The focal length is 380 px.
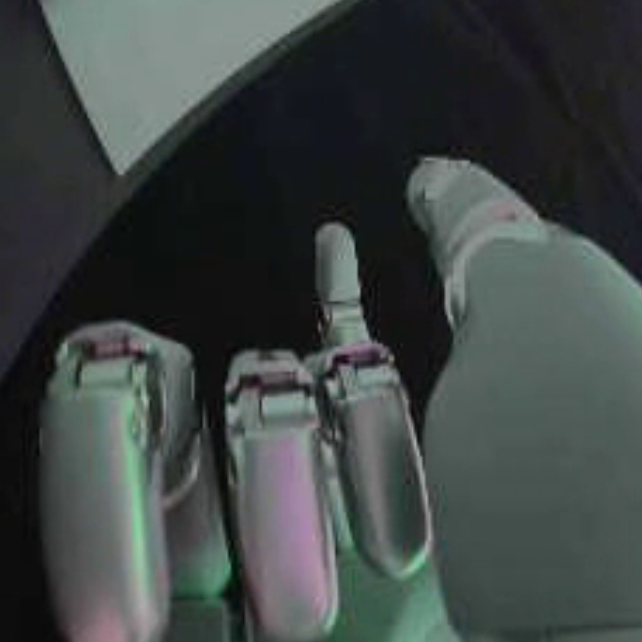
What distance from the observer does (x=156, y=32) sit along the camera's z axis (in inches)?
6.40

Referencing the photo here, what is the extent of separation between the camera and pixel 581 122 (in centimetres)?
74.0

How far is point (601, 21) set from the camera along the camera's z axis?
0.825 metres

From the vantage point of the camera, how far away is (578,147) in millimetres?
728

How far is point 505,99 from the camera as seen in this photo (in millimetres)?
697

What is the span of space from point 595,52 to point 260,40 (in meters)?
1.096

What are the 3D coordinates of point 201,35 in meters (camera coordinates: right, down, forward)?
(-0.073, -0.122, 0.188)

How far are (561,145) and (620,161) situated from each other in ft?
0.787

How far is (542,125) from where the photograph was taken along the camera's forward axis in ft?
2.327

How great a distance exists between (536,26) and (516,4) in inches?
2.79

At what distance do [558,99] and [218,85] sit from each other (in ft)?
2.814

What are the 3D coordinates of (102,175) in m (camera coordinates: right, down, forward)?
(-0.133, -0.066, 0.210)

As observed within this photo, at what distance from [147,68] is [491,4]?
2.913 ft

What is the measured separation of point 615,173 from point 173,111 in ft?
3.313

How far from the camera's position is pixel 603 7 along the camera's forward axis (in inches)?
33.11

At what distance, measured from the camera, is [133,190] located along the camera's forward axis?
0.813 feet

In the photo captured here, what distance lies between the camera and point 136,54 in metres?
0.163

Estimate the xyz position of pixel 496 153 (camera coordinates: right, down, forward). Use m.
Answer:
(0.340, -0.274, 0.674)
